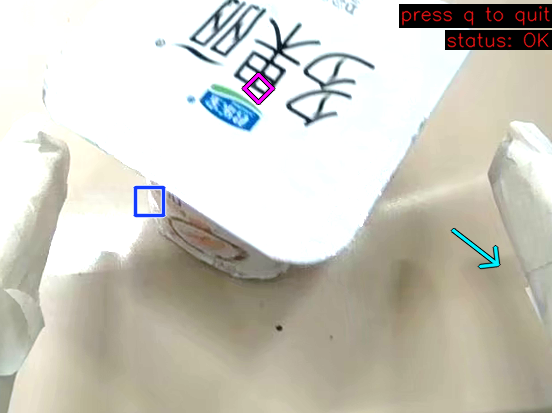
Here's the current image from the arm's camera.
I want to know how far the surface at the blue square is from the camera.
~0.154 m
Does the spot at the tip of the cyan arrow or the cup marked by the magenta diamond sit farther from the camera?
The spot at the tip of the cyan arrow
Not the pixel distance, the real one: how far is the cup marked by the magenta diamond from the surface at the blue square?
~0.064 m
